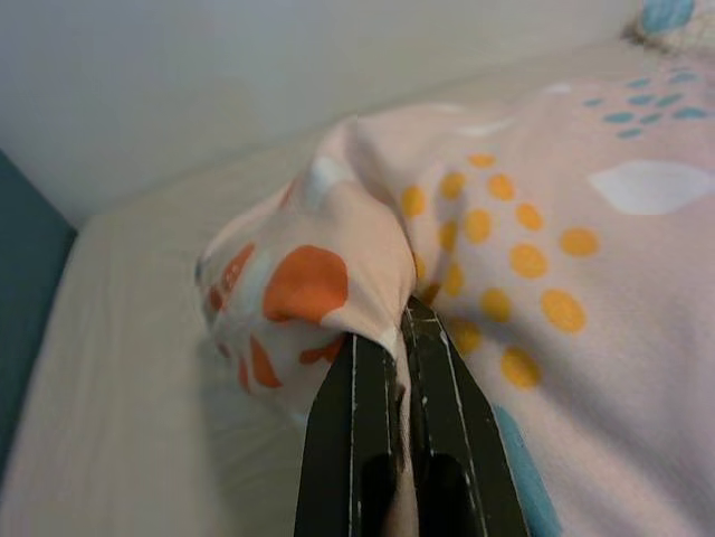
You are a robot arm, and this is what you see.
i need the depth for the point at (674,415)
Roughly 8 centimeters.
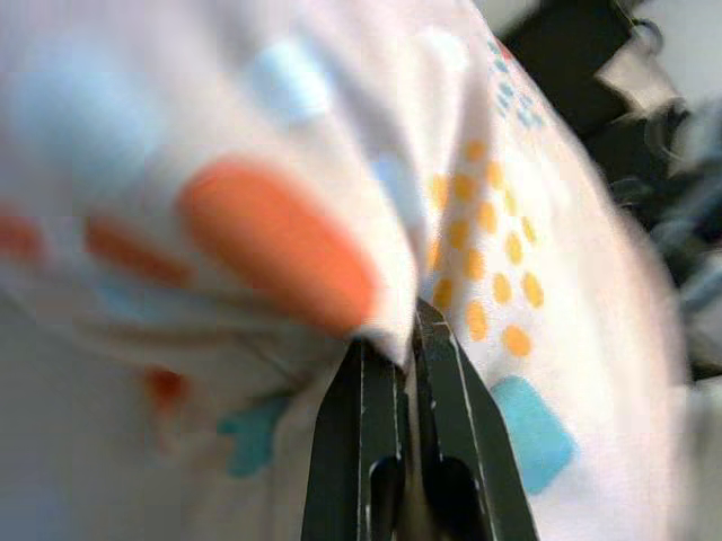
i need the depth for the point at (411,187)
Roughly 10 centimeters.
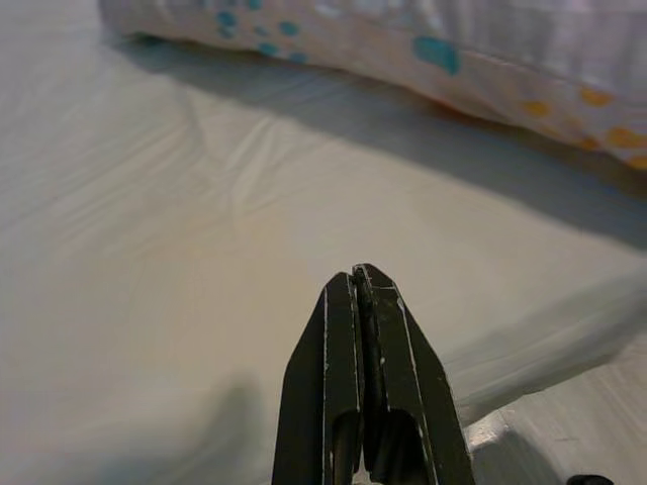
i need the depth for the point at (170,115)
Roughly 34 centimeters.
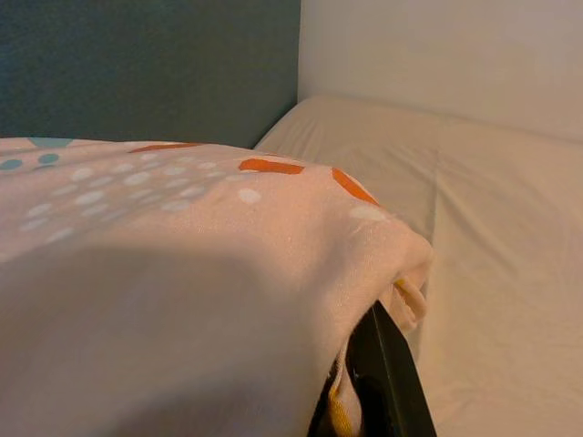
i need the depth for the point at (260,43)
Roughly 64 centimeters.
